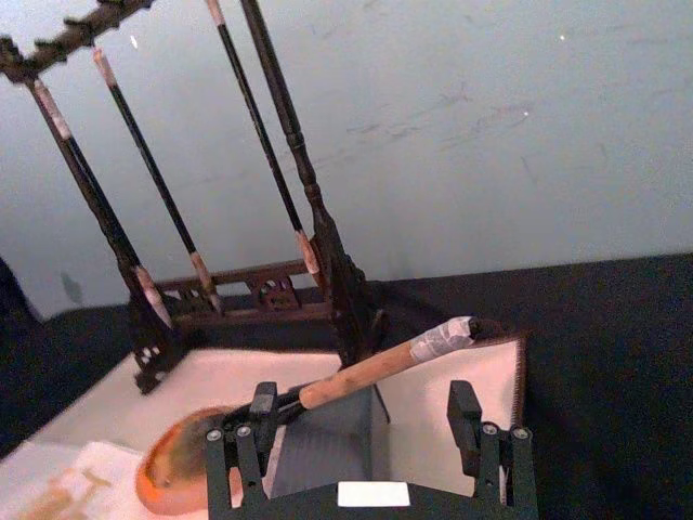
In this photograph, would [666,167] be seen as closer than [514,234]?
Yes

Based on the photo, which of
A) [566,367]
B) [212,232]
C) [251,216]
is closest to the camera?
[566,367]

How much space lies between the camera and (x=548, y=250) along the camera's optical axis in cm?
43.3

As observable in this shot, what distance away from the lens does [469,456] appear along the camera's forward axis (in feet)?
0.453

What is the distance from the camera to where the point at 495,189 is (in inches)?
16.75

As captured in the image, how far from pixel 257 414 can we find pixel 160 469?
229mm

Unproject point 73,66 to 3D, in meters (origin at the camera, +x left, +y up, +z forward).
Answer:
(0.367, 0.263, 0.573)

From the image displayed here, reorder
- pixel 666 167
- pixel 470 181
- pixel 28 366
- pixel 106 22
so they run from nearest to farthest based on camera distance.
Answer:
pixel 106 22 → pixel 666 167 → pixel 470 181 → pixel 28 366

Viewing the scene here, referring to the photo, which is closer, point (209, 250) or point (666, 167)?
point (666, 167)

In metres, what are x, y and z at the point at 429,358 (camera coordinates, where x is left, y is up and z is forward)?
(-0.043, -0.049, 0.212)

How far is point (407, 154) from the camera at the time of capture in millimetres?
444

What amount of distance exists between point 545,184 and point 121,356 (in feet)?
1.856

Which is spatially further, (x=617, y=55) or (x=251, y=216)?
(x=251, y=216)

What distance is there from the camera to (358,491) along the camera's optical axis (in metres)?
0.102

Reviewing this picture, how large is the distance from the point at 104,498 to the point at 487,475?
0.338 metres

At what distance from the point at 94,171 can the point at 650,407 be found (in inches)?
29.03

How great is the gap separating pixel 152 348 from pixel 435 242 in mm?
340

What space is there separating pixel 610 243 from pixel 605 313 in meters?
0.102

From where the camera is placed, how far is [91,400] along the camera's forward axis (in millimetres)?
497

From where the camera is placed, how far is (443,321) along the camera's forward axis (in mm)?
398

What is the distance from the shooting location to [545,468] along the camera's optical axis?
24.0cm

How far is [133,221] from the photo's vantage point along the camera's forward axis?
680mm

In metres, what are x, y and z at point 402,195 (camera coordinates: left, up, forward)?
(-0.064, 0.071, 0.469)
